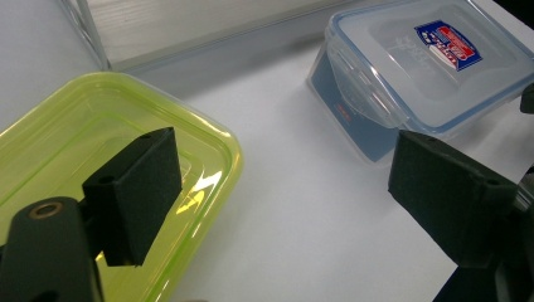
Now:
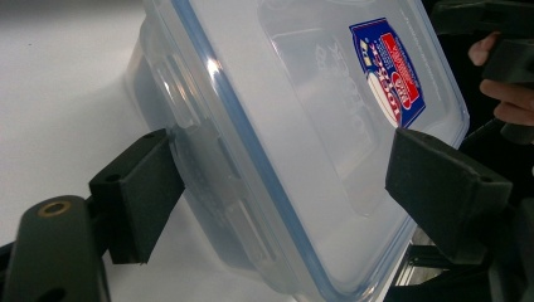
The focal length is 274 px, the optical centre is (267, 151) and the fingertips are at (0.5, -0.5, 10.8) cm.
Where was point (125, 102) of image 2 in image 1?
[308, 91]
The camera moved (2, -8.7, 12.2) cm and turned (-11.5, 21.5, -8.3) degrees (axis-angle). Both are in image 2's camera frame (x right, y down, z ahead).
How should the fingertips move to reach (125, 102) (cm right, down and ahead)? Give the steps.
Same point in image 1: (308, 91)
Lens distortion: small
With the camera's turn undone = (308, 91) rotated by (11.5, -21.5, 8.3) degrees = (216, 28)
Disparity in x = 216 - 125 = 91 px
Pixels from centre = 216 - 267 = -51 px
Depth = (focal length * move right - pixels from centre * move ahead) / disparity = (274 * 2 - (-51) * 12.2) / 91 = (548 - (-622.2)) / 91 = 1170.2 / 91 = 12.9 cm
Right of the camera = (x - centre x) * depth / focal length = (125 - 267) * 12.9 / 274 = -6.7 cm
Down from the camera = (y - centre y) * depth / focal length = (102 - 151) * 12.9 / 274 = -2.3 cm
From the fingertips = (right, down, depth) - fingertips = (-6.7, -2.3, 12.9) - (0.5, -0.5, 10.8) = (-7.2, -1.8, 2.1) cm
Between the fingers? no
